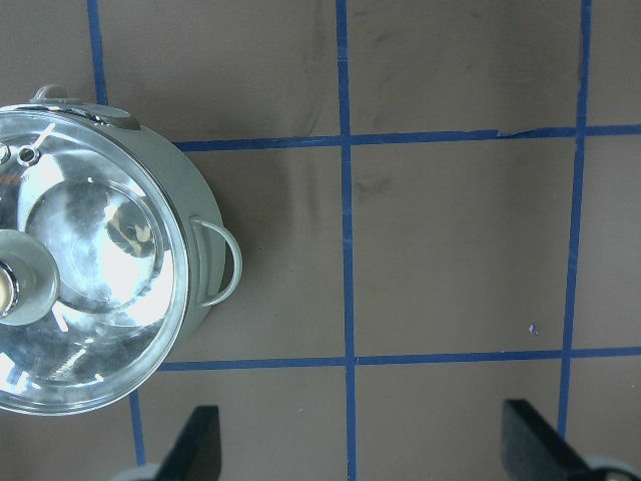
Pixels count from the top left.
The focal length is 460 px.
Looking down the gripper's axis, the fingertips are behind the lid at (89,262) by 246 millimetres.
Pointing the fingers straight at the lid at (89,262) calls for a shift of 216 millimetres left and 17 millimetres up.
